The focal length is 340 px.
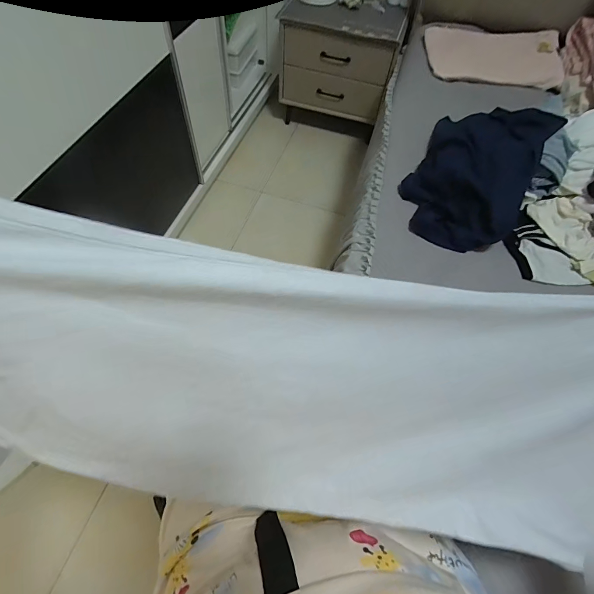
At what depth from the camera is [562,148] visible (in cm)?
70.7

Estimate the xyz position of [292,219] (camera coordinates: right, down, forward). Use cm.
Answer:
(-1.6, -30.0, 130.4)

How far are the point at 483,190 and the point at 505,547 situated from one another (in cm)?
61.8

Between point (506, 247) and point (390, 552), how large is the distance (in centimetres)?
66.1

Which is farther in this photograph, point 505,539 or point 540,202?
point 540,202

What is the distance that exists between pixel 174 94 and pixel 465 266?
95.7 centimetres

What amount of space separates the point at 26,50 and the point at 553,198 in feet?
3.72

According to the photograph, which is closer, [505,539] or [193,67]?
[505,539]

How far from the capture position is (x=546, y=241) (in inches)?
29.19

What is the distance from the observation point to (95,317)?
0.808 ft

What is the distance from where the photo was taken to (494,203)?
699 millimetres

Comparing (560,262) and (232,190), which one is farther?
(232,190)

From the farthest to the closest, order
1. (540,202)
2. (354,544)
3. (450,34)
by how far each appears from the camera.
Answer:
1. (450,34)
2. (540,202)
3. (354,544)

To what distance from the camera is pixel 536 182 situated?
73.3 centimetres

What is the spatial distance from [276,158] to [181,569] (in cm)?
144.0

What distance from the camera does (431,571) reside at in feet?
1.09

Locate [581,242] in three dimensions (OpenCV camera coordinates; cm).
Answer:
(60.6, -11.6, 71.4)

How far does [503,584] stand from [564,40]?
144.3 centimetres

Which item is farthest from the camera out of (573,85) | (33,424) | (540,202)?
(573,85)

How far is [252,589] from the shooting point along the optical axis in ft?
1.04

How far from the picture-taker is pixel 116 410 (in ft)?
0.91

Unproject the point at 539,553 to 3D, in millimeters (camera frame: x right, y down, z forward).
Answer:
(222, 235, 307)

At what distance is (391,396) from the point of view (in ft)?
1.04
